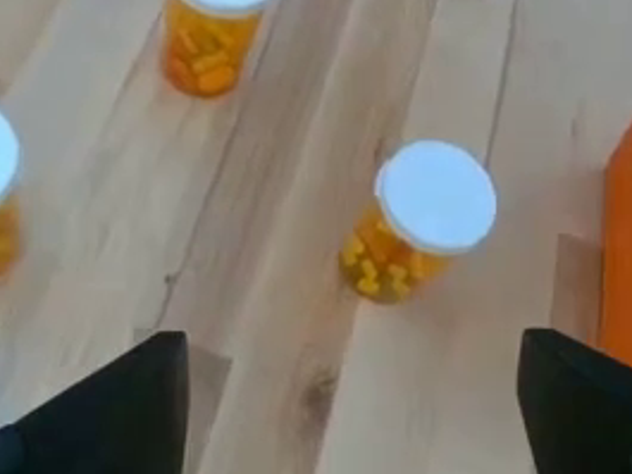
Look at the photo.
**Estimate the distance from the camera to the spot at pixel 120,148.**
Close to 334 mm.

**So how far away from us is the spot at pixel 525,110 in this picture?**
Somewhere near 408 mm.

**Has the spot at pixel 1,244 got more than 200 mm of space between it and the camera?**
Yes.

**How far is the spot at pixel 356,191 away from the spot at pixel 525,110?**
113 mm or so.

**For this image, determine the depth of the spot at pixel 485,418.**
Around 327 mm.

